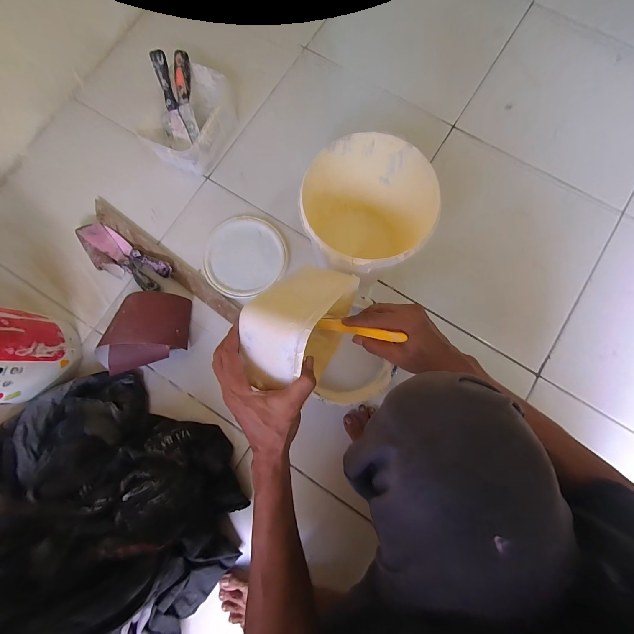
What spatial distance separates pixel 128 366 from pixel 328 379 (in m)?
0.37

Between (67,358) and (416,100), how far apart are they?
36.20 inches

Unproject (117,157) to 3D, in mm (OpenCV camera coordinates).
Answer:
(-480, -383, 710)

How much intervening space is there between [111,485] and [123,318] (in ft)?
0.90

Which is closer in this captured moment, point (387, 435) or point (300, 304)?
point (387, 435)

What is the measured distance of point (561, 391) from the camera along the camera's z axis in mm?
567

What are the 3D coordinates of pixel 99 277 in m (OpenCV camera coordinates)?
(-0.469, -0.085, 0.635)

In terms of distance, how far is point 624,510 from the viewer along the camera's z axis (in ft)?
0.83

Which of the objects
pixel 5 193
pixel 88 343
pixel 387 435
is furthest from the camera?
pixel 5 193

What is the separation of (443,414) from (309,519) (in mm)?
491

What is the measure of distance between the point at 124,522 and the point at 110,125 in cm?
81.1

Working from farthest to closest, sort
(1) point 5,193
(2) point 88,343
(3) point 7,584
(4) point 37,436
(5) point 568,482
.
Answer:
(1) point 5,193
(2) point 88,343
(4) point 37,436
(3) point 7,584
(5) point 568,482

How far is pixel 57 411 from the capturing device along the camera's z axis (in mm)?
536

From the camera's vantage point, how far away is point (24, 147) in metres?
0.68

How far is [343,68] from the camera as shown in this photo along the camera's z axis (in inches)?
26.70

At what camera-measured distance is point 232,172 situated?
0.67 m

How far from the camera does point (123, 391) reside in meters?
0.58

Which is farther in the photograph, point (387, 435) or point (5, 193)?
point (5, 193)

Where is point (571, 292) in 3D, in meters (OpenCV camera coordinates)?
(0.527, -0.051, 0.610)

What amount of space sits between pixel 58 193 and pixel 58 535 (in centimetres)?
69.5

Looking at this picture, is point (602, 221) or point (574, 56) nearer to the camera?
point (602, 221)

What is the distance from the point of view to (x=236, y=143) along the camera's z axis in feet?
2.22

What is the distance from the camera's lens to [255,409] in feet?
1.04
